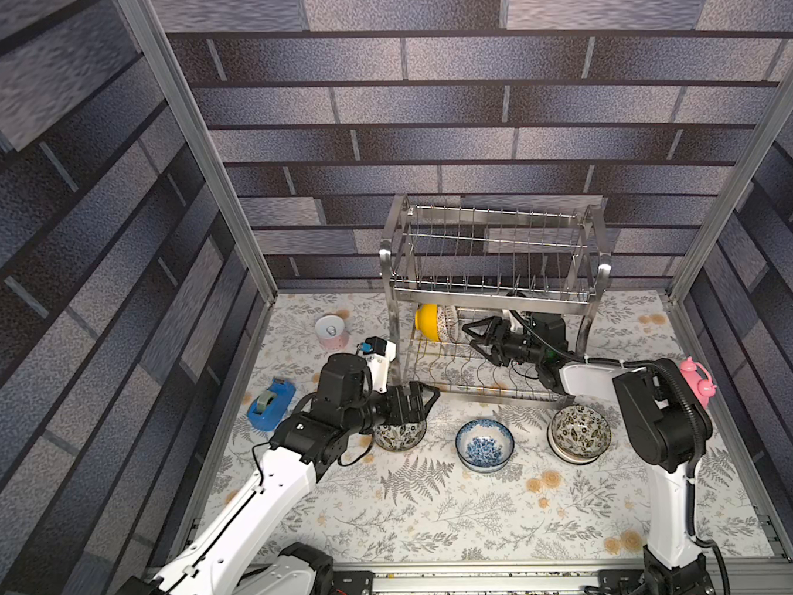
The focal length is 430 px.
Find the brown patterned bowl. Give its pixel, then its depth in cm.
(449, 314), 111.1 cm
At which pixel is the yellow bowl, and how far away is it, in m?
(426, 318), 1.026 m
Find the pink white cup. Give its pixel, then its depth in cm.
(330, 329), 107.1 cm
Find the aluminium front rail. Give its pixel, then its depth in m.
(481, 592), 0.771 m
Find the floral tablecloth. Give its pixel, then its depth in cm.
(489, 483), 88.8 cm
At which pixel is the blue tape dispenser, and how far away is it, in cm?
(273, 404), 96.0 cm
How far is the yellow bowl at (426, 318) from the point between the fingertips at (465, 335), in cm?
12.0
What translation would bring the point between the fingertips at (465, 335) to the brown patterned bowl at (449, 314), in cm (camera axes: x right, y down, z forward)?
-3.7, -5.3, 15.2
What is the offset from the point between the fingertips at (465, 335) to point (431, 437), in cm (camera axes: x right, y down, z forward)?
-7.8, 22.7, -0.7
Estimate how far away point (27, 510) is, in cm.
55.5
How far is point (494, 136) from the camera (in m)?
0.936
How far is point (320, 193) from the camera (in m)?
1.037
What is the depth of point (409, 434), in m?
0.944
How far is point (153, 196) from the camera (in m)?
0.791
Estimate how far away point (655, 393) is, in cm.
62.4
